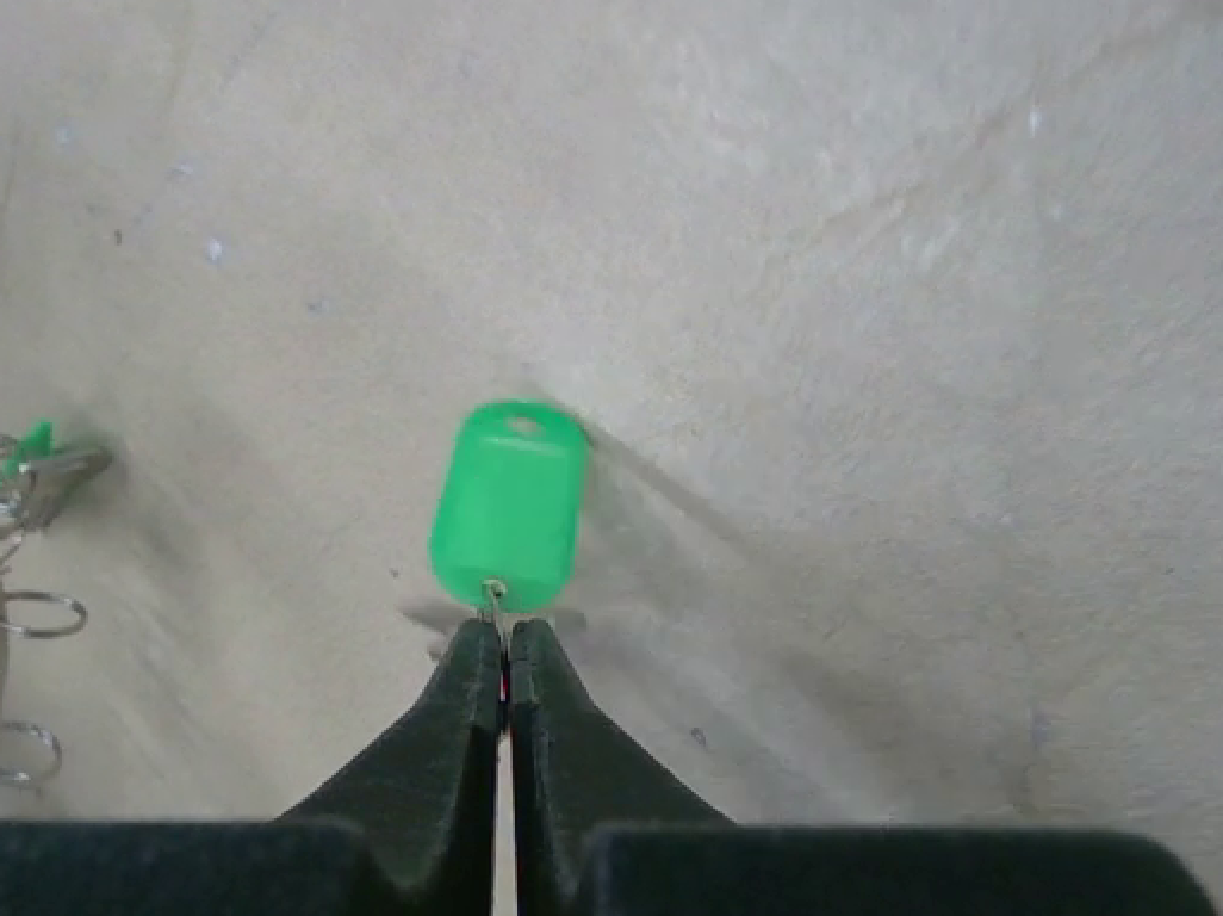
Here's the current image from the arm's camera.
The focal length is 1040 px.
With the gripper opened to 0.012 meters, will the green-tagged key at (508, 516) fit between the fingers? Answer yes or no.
No
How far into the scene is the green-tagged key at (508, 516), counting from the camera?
I'd estimate 16.7 centimeters.
